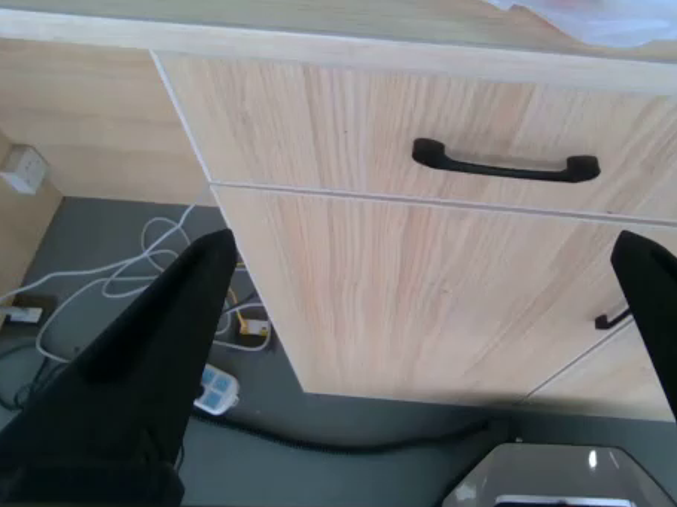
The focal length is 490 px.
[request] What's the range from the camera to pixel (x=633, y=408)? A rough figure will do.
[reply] Approx. 887 millimetres
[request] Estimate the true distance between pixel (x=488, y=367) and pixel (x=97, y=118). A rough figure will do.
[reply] Approx. 870 millimetres
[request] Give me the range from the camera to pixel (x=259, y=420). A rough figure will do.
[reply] Approx. 1016 millimetres
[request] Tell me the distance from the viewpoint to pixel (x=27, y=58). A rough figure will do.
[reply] Approx. 918 millimetres
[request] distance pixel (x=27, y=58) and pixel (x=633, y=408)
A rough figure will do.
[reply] Approx. 1260 millimetres
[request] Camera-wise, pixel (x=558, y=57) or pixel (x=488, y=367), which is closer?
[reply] Pixel (x=558, y=57)
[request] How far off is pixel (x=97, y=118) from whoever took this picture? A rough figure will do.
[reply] Approx. 1023 millimetres
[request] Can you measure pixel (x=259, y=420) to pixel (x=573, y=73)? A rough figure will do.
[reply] Approx. 915 millimetres
